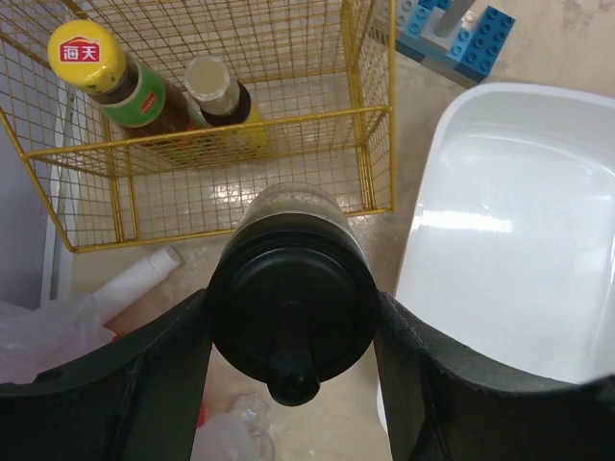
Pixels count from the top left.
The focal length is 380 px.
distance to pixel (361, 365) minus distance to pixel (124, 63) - 22.6 centimeters
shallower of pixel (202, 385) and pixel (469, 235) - pixel (202, 385)
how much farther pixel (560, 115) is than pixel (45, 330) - 10.3 centimeters
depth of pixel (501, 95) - 33.5 centimeters
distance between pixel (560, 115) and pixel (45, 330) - 47.4 centimeters
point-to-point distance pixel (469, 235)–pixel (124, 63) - 35.9 centimeters
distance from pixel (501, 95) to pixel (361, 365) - 30.7 centimeters
